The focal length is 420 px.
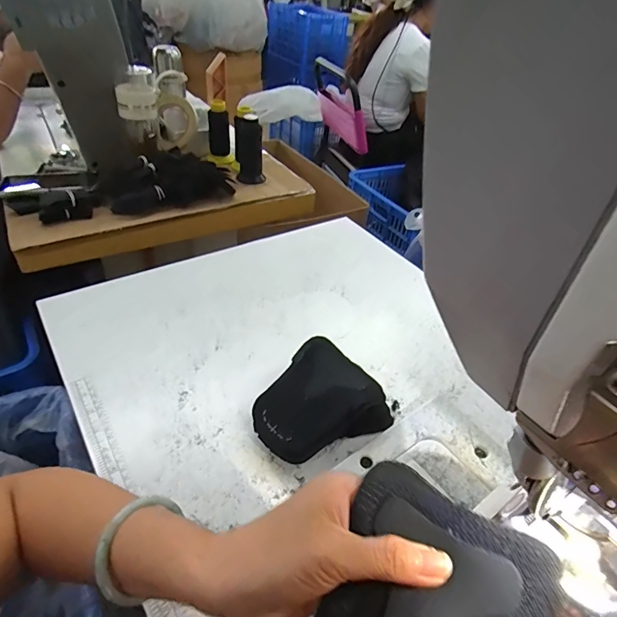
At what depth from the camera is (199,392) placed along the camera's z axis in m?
0.474

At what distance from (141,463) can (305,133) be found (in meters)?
1.625

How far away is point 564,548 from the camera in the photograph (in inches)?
7.92

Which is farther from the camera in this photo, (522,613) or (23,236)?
(23,236)

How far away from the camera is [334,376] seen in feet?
1.455

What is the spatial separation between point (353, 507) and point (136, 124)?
740 mm

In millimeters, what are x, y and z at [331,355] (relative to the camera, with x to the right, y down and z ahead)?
(25, 51, 461)

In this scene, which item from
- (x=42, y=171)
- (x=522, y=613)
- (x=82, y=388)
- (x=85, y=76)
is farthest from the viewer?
(x=42, y=171)

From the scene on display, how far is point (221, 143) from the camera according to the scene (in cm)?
89.4

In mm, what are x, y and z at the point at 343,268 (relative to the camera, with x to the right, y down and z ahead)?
(57, -64, 676)

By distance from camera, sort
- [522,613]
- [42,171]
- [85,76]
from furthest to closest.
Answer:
[42,171]
[85,76]
[522,613]

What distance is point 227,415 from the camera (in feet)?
1.490

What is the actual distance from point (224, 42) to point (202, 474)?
2.329 metres

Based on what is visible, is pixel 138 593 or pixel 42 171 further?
pixel 42 171

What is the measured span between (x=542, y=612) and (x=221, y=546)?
15.4 centimetres

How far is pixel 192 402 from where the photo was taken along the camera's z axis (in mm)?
463

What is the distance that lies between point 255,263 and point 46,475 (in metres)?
0.402

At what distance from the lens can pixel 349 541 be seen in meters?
0.201

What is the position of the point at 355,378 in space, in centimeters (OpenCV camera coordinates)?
(4.9, 7.4, 44.2)

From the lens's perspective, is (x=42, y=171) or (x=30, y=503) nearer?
(x=30, y=503)

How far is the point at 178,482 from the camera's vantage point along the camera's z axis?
0.396 metres

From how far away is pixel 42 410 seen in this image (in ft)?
2.111

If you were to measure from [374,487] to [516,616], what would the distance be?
0.081m
